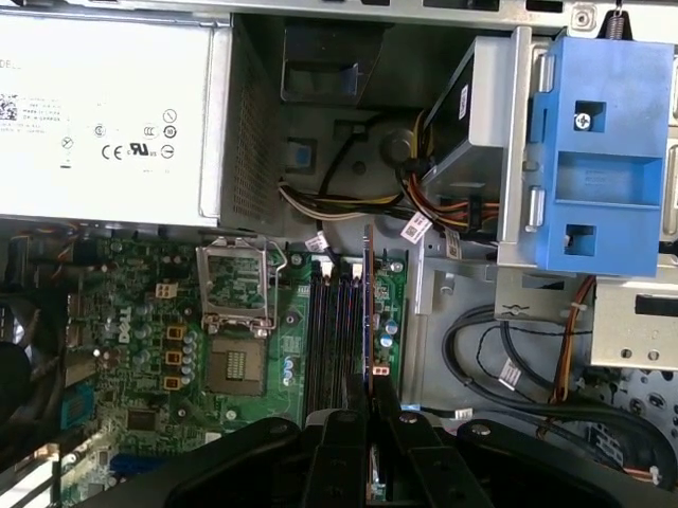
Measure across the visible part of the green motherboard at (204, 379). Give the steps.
Real size ~ 15.7 cm
Opposite edges: (96, 371), (307, 388)
Apparent size = sqrt((307 - 96)**2 + (388 - 371)**2) = 212 px
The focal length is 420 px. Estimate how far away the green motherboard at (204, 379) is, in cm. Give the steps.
Depth = focal length * real size / apparent size = 420 * 15.7 / 212 = 31.1 cm
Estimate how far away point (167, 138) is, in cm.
15.9
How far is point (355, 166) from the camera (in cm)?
30.9
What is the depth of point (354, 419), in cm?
11.0
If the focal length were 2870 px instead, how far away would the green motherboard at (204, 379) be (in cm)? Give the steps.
Depth = focal length * real size / apparent size = 2870 * 15.7 / 212 = 212.5 cm
